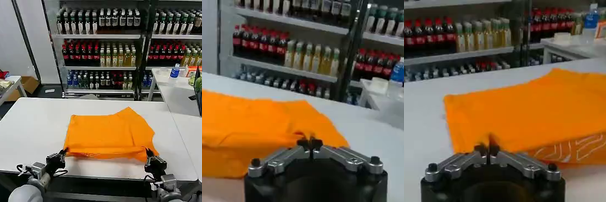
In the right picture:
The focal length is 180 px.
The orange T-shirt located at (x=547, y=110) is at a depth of 1.4ft.
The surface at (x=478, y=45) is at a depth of 4.4ft.
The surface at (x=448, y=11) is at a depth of 4.7ft.
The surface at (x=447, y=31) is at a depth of 4.1ft.
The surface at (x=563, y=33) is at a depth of 4.2ft.
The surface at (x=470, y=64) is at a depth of 5.0ft.
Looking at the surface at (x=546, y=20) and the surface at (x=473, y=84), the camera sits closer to the surface at (x=473, y=84).
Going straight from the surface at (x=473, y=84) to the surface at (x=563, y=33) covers 3.0ft.
